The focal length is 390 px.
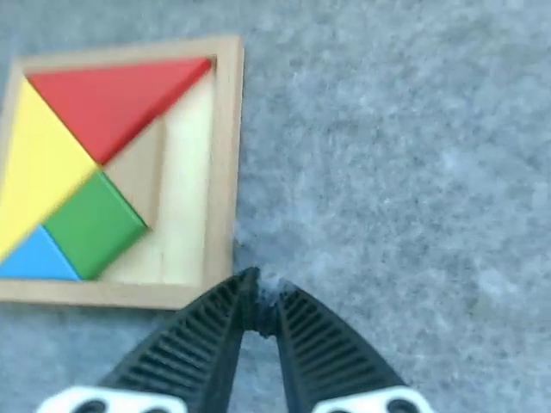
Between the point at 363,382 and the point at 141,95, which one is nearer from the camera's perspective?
the point at 363,382

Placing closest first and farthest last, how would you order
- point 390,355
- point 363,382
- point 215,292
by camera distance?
point 363,382, point 215,292, point 390,355

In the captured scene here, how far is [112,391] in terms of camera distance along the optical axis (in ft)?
0.245

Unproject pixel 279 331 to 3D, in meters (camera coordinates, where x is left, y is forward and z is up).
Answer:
(0.002, 0.110, -0.035)

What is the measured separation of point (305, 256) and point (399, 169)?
52 mm

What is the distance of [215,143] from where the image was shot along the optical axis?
16.7cm

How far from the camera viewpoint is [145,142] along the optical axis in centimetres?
17.4

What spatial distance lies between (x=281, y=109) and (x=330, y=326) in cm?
10.3

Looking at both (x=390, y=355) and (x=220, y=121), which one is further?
(x=220, y=121)

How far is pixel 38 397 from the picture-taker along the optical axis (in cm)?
16.7

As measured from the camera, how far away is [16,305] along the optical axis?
179mm

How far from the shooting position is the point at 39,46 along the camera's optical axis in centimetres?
20.9

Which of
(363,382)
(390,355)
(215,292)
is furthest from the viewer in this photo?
(390,355)

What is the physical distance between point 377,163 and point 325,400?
0.102m

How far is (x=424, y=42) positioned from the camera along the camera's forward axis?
0.541 feet

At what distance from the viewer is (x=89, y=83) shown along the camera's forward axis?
185 millimetres

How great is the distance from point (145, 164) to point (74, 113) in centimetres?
4.6

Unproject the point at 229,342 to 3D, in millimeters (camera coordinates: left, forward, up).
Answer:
(15, 100, -35)

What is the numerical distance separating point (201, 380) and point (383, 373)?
0.039 metres

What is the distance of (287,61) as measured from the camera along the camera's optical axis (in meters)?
0.176

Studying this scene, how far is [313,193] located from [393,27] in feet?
0.265

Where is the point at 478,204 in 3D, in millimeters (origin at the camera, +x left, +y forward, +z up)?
(-72, 147, 1)

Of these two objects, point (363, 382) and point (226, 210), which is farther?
point (226, 210)
